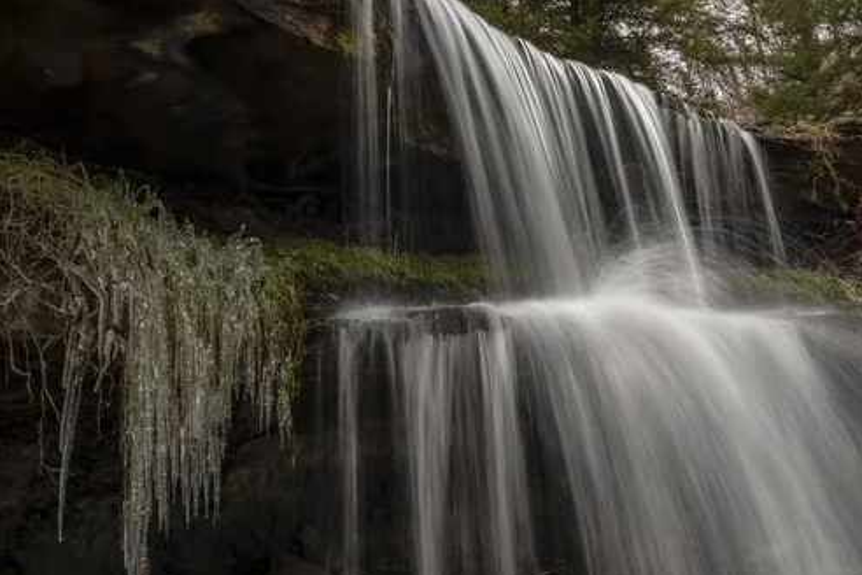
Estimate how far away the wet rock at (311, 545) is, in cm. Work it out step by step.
Opposite edges: (309, 523), (309, 560)
Actual span ≈ 20.2 cm
Span in the image = 560 - 523 = 37 px
Focal length ≈ 720 px
Distance from the camera = focal length × actual span / span in the image = 720 × 20.2 / 37 = 393.1 cm
